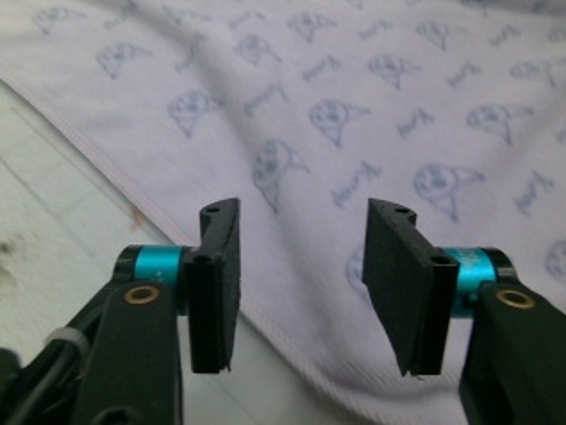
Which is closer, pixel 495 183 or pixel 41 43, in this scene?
pixel 495 183

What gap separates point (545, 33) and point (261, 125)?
0.201 metres

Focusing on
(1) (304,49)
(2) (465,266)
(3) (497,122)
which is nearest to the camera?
(2) (465,266)

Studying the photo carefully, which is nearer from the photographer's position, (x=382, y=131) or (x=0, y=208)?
(x=0, y=208)

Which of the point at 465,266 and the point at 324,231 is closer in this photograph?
the point at 465,266

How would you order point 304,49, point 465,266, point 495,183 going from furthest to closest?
1. point 304,49
2. point 495,183
3. point 465,266

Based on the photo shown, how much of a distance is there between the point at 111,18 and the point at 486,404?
26.2cm

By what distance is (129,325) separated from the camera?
0.060m

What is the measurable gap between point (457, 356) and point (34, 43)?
25.5 cm

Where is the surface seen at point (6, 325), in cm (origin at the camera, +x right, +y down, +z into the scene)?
(-9.3, 3.8, 12.5)

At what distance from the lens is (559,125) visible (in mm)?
201

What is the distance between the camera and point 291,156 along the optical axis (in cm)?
17.7

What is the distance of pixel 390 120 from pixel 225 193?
92 mm

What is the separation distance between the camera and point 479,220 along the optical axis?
6.43 inches

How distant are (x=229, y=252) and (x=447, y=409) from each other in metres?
0.090

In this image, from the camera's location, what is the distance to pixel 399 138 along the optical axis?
0.615 feet

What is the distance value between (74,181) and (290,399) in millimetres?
123

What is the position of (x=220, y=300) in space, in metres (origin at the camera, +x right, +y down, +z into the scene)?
(-0.012, 0.017, 0.074)

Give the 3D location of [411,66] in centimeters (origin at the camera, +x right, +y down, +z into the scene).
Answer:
(7.2, -8.2, 22.0)

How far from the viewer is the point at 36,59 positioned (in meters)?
0.204

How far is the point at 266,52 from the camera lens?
0.219m

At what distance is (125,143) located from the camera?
0.571ft

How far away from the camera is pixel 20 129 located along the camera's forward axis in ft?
0.575
